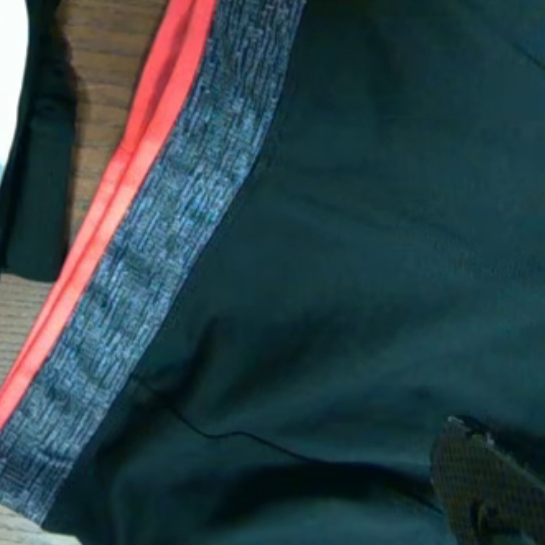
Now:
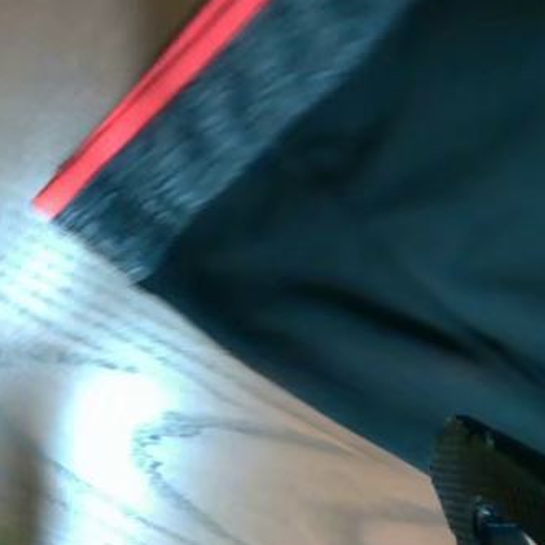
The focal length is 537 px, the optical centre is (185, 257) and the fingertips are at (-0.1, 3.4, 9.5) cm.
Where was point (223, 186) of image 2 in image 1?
[94, 429]
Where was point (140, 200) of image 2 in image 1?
[31, 455]
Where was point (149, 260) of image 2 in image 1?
[44, 506]
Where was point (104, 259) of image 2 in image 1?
[9, 510]
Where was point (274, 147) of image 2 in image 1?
[124, 389]
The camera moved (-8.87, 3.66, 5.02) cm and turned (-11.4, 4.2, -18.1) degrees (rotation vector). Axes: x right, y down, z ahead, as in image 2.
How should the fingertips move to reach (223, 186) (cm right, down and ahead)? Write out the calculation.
Same point in image 1: (94, 429)
Lens distortion: small
With the camera's turn undone = (94, 429) rotated by (11.4, -4.2, 18.1) degrees = (26, 279)
Parallax in x = 26 - 223 = -197 px
Pixels from centre = 26 - 185 = -159 px
Depth = (focal length * move right - pixels from centre * move ahead) / parallax = (537 * (-8.87) - (-159) * 5.02) / (-197) = (-4763.19 - (-798.18)) / (-197) = -3965.01 / (-197) = 20.1 cm
Right of the camera = (x - centre x) * depth / focal length = (223 - 185) * 20.1 / 537 = 1.4 cm
Down from the camera = (y - centre y) * depth / focal length = (186 - 257) * 20.1 / 537 = -2.7 cm
From the fingertips = (right, down, depth) - fingertips = (1.4, -2.7, 20.1) - (-0.1, 3.4, 9.5) = (1.5, -6.1, 10.6) cm
Between the fingers? no
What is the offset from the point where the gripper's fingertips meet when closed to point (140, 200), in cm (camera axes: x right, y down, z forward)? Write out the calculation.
Same point in image 1: (31, 455)
Lens distortion: small
With the camera's turn undone = (31, 455) rotated by (11.4, -4.2, 18.1) degrees = (-42, 284)
Parallax in x = -42 - 140 = -182 px
Pixels from centre = -42 - 185 = -227 px
Depth = (focal length * move right - pixels from centre * move ahead) / parallax = (537 * (-8.87) - (-227) * 5.02) / (-182) = (-4763.19 - (-1139.54)) / (-182) = -3623.65 / (-182) = 19.9 cm
Right of the camera = (x - centre x) * depth / focal length = (140 - 185) * 19.9 / 537 = -1.7 cm
Down from the camera = (y - centre y) * depth / focal length = (200 - 257) * 19.9 / 537 = -2.1 cm
From the fingertips = (right, down, depth) - fingertips = (-1.7, -2.1, 19.9) - (-0.1, 3.4, 9.5) = (-1.6, -5.5, 10.4) cm
Between the fingers? no
